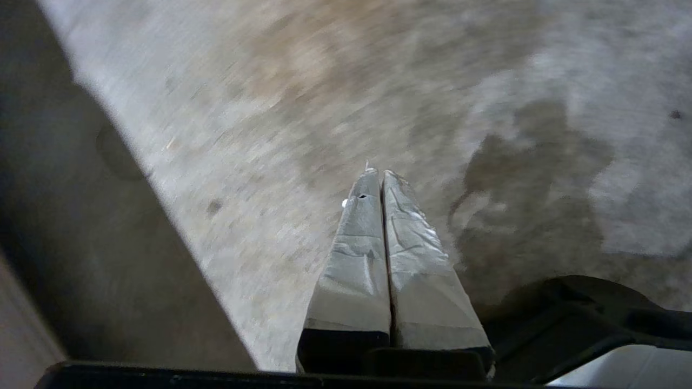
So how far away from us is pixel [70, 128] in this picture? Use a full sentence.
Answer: Seen from the camera, pixel [70, 128] lies at a depth of 20.7 inches.
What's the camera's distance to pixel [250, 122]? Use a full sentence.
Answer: The range from the camera to pixel [250, 122] is 20.1 inches.
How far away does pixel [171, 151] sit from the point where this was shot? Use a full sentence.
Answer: The scene depth at pixel [171, 151] is 20.6 inches.
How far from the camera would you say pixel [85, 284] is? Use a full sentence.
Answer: Pixel [85, 284] sits 22.1 inches from the camera.
